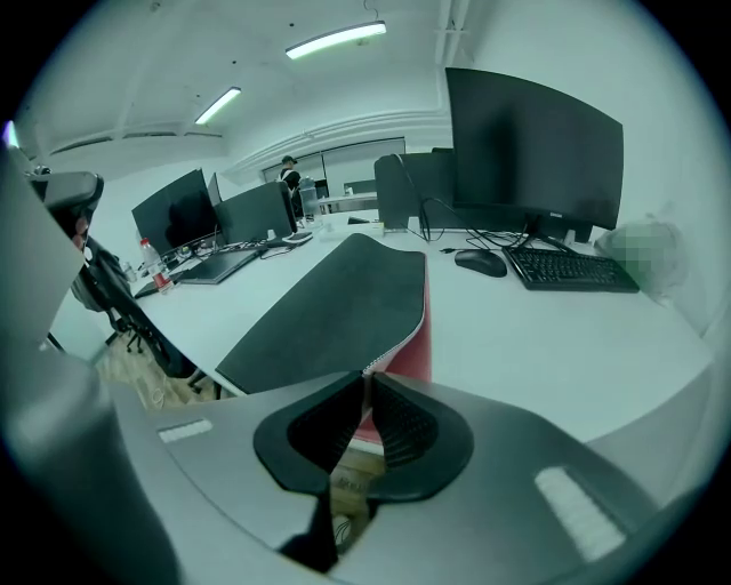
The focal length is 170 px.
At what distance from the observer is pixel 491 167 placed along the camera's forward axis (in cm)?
30.0

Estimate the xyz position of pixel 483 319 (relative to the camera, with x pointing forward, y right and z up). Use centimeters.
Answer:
(21.0, 16.0, -4.3)

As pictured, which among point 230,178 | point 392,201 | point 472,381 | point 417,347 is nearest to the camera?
point 472,381

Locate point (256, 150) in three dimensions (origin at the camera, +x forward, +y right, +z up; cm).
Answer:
(294.0, -261.7, 323.8)

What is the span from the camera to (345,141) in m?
2.81

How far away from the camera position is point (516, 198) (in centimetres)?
31.6

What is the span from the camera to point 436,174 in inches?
16.96

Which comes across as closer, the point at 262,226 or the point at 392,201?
the point at 392,201

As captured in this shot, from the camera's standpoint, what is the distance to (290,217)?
0.67m

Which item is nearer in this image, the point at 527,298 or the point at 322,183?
the point at 527,298

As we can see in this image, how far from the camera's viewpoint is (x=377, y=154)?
2.96 metres

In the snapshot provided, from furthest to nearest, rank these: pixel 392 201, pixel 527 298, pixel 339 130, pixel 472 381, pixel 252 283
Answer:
1. pixel 339 130
2. pixel 392 201
3. pixel 252 283
4. pixel 527 298
5. pixel 472 381

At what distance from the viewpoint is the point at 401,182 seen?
47.3 centimetres

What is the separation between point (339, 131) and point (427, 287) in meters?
3.67

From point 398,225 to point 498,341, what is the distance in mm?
472

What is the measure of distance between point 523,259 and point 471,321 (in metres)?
0.23

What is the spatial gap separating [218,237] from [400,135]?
3.55 metres

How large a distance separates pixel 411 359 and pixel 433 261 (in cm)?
25.6

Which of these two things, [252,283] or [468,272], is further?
[252,283]

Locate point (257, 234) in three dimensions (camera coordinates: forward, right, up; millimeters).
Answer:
(729, -536, 260)

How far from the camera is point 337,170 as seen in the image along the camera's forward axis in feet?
10.87

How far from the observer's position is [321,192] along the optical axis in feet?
11.41

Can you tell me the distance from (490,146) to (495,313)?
37.9 centimetres
